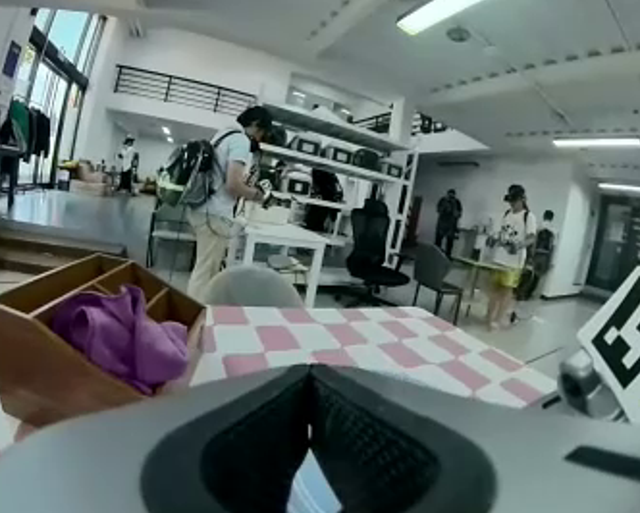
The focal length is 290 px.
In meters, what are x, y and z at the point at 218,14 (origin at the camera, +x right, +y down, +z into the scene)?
(-1.083, -2.590, 2.405)

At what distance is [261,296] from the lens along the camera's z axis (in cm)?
87.5

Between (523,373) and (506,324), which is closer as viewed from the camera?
(523,373)

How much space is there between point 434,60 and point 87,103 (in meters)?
7.19

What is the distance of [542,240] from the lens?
4.59 metres

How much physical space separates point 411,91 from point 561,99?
2013 mm

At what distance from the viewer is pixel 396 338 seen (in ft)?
1.86

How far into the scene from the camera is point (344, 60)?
3161mm

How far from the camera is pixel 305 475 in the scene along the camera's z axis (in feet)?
0.75

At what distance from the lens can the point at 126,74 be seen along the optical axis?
526.6 cm

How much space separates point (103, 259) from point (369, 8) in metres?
2.74

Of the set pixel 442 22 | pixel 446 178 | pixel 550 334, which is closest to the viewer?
pixel 442 22

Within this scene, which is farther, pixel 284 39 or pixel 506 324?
pixel 506 324

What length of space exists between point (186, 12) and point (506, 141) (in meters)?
5.21

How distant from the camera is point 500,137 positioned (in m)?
4.45

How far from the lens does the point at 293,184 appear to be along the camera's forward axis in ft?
9.55

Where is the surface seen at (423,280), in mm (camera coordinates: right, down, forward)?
(1017, 248, 2814)

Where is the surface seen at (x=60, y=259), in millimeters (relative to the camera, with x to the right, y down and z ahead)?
(-2377, 84, 2139)

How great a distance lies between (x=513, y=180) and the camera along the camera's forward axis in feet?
15.84

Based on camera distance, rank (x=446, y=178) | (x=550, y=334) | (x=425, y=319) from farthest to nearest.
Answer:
(x=446, y=178) > (x=550, y=334) > (x=425, y=319)

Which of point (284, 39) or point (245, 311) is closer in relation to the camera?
point (245, 311)

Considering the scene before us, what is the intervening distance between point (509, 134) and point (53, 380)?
597.4cm

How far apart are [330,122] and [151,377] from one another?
303.0cm
